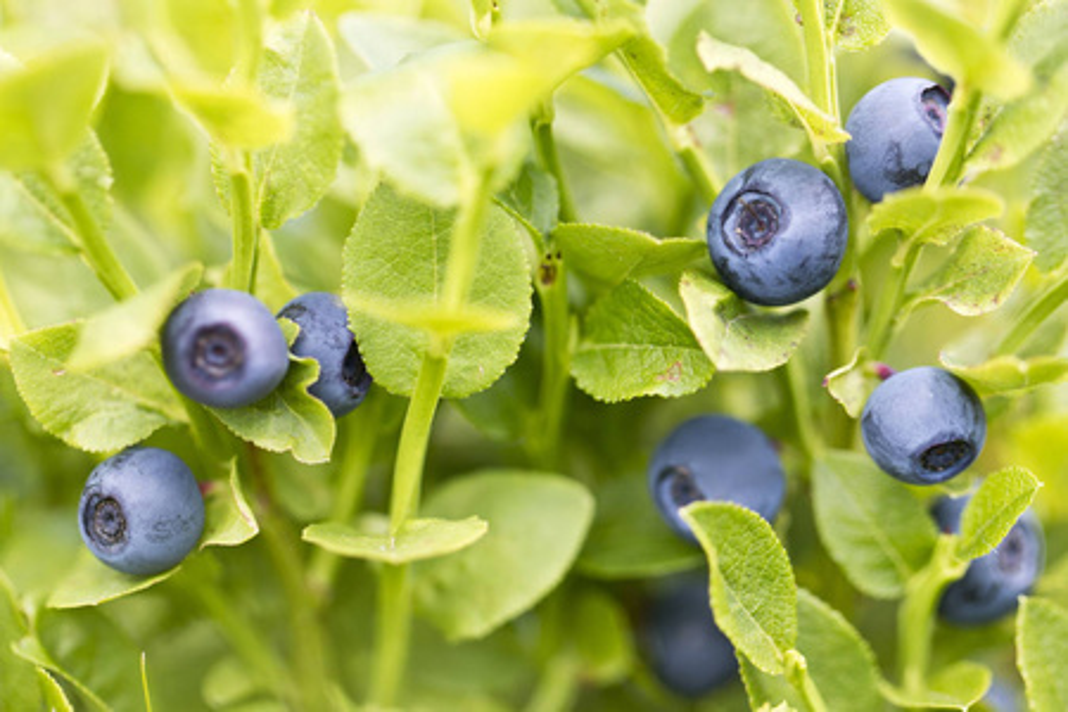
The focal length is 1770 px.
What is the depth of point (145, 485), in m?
0.10
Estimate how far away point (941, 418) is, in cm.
10.0
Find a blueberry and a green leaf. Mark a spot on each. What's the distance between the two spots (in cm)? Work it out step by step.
Blueberry: pixel (777, 233), depth ≈ 9.7 cm
Green leaf: pixel (416, 285), depth ≈ 9.9 cm
Difference across the image ≈ 2.0 cm
Depth difference = 9.9 - 9.7 = 0.2 cm
Total distance = √(difference across the image² + depth difference²) = √(2.0² + 0.2²) = 2.0 cm
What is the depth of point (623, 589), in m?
0.14
